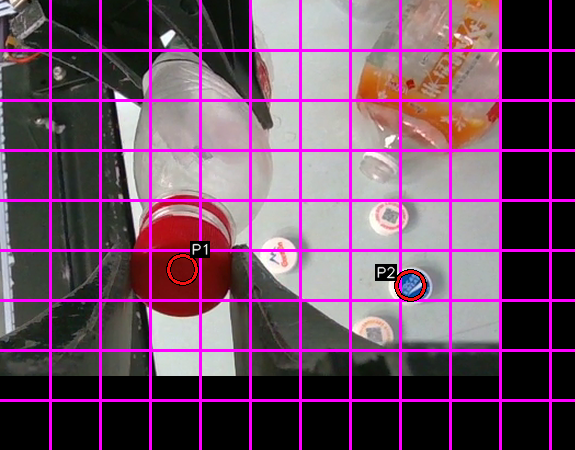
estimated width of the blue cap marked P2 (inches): 1.3
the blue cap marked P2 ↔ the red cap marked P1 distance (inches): 11.9
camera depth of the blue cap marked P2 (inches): 14.6
